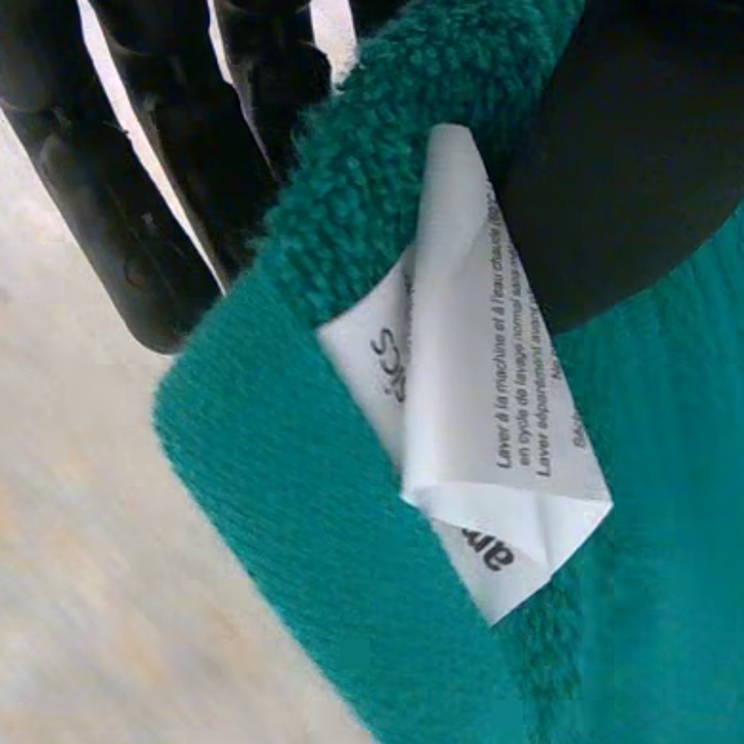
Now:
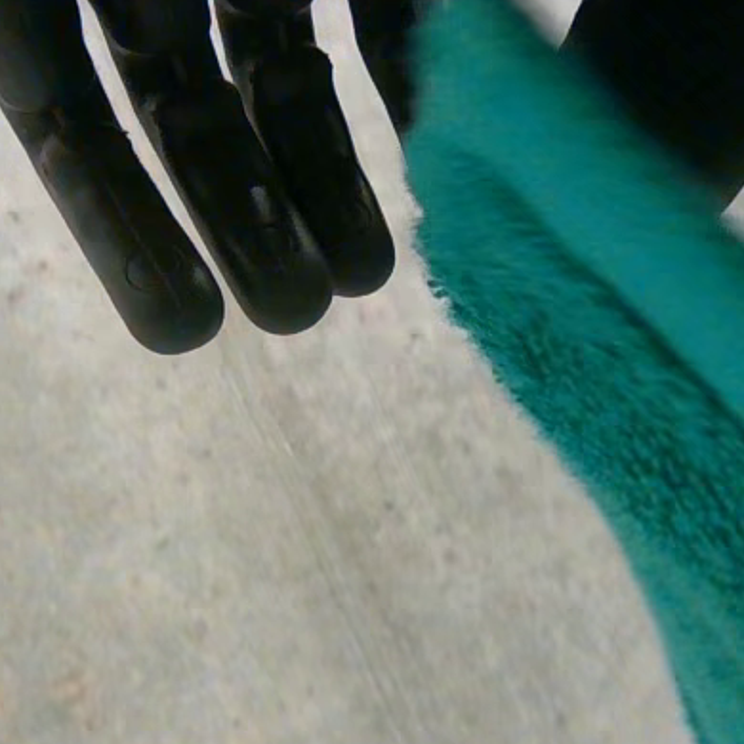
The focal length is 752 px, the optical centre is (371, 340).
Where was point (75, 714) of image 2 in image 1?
[225, 662]
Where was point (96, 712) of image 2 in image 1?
[249, 658]
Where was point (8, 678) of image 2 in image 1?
[144, 626]
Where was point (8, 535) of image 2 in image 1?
[123, 467]
